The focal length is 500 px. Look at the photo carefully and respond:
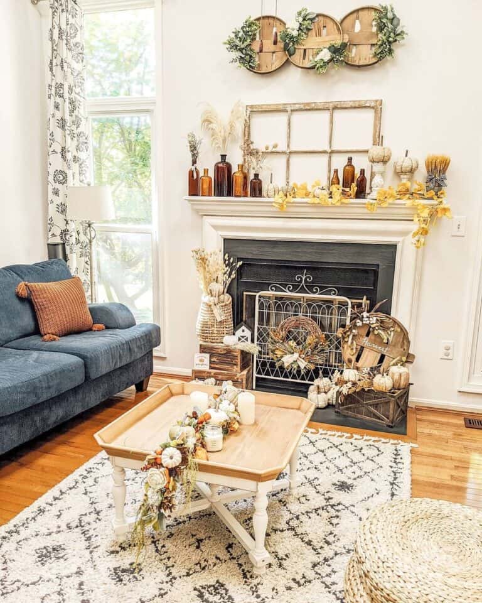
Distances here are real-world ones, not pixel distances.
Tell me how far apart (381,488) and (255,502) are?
0.94 metres

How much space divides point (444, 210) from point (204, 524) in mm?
2350

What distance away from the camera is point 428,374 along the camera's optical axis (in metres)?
3.55

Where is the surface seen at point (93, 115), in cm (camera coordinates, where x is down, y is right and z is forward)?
(-152, -121, 414)

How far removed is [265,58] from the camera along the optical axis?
351 cm

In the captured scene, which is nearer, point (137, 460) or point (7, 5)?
point (137, 460)

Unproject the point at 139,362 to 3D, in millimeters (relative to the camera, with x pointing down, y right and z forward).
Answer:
(434, -719, 3580)

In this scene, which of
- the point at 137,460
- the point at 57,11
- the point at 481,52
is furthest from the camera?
the point at 57,11

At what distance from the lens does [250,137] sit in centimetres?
368

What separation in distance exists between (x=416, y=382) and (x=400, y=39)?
227 centimetres

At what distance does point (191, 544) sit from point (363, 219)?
7.63 ft

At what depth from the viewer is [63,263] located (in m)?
3.82

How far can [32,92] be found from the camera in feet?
13.1

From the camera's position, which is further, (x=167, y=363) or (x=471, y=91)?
(x=167, y=363)

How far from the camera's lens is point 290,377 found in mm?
3811

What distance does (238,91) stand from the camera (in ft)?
12.0

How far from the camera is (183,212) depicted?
392cm

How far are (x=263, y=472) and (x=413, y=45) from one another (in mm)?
2888

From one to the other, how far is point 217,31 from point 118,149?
1190 mm

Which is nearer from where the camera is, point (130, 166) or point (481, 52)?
point (481, 52)

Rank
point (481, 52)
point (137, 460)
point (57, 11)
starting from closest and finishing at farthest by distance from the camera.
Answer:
point (137, 460), point (481, 52), point (57, 11)

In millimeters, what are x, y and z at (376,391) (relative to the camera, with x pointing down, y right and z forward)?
(576, 871, 3252)

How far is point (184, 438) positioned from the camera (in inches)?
72.1
